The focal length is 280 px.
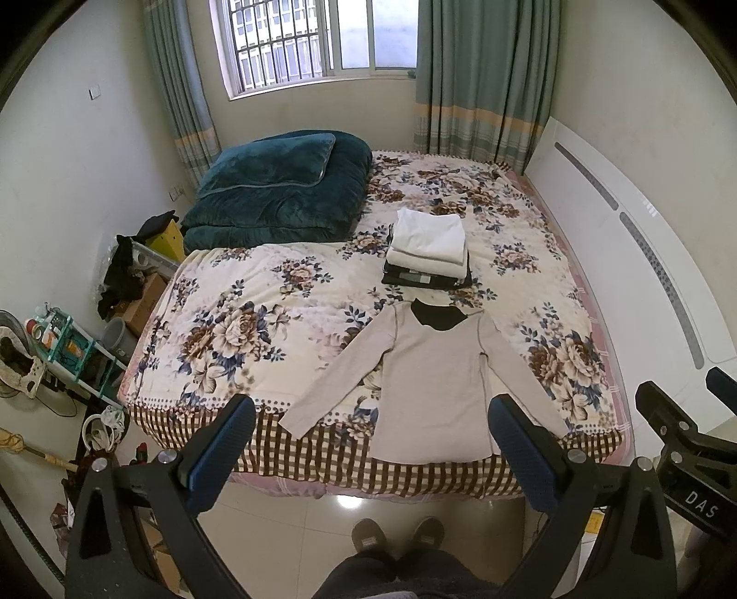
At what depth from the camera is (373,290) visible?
0.963 metres

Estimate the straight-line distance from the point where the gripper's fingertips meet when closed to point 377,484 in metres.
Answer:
0.645

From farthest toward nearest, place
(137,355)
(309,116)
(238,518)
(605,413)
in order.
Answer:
1. (309,116)
2. (238,518)
3. (137,355)
4. (605,413)

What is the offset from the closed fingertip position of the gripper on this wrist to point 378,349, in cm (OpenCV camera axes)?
(2.2, 7.6, 69.7)

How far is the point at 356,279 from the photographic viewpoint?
0.990 meters

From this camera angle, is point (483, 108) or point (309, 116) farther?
point (309, 116)

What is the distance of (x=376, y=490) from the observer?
63.2 centimetres

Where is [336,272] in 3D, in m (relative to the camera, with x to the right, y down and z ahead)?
(-0.126, -0.143, 1.011)

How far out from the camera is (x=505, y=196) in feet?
4.198

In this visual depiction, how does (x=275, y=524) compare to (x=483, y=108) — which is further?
(x=483, y=108)

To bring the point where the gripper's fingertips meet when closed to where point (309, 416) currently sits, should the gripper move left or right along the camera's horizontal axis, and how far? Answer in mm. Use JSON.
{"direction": "left", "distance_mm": 164}

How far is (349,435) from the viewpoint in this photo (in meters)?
0.687

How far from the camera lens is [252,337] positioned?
2.812 ft

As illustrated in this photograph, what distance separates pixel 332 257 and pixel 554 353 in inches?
34.11

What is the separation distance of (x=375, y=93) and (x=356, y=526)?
2425 mm

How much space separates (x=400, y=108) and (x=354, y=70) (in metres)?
0.442

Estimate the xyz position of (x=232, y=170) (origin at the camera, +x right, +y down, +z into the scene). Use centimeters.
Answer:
(-68.2, -69.6, 114.6)

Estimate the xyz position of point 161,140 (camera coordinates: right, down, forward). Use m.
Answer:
(-1.665, -1.363, 1.457)

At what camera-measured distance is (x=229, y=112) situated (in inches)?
61.55

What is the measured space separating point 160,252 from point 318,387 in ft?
5.551

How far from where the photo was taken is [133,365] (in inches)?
31.98

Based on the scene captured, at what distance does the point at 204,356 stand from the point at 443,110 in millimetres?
1817

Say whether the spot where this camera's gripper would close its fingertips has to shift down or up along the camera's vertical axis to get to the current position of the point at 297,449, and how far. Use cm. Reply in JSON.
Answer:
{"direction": "down", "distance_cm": 32.4}

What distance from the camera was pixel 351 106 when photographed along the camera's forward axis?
154.8cm

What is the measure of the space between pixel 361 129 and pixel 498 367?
1.762m

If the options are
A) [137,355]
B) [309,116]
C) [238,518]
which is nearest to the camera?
[137,355]

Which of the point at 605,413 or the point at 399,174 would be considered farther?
the point at 399,174
